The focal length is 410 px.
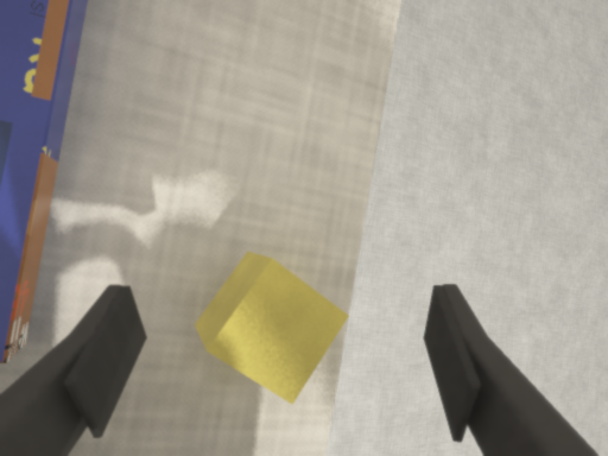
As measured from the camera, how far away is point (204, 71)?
0.530ft

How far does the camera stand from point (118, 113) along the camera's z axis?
15.1cm

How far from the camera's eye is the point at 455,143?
1.018 meters

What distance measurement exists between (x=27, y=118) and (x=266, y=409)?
13.7cm

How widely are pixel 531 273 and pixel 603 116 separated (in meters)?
0.537

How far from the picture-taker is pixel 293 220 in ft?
0.576

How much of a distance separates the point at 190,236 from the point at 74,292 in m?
0.045

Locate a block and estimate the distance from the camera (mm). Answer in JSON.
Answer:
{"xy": [270, 325], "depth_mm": 135}

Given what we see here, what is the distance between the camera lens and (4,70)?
0.392ft

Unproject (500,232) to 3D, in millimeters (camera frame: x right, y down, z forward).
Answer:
(516, 11, 1074)

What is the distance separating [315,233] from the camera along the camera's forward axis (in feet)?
0.588

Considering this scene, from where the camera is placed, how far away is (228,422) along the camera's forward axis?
0.546ft

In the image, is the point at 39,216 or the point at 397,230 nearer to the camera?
the point at 39,216

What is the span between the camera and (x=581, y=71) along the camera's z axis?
1.176 m

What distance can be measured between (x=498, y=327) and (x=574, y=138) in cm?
58.7

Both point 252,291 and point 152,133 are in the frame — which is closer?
point 252,291

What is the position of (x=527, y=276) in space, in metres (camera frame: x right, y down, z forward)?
(0.608, 0.131, 1.110)
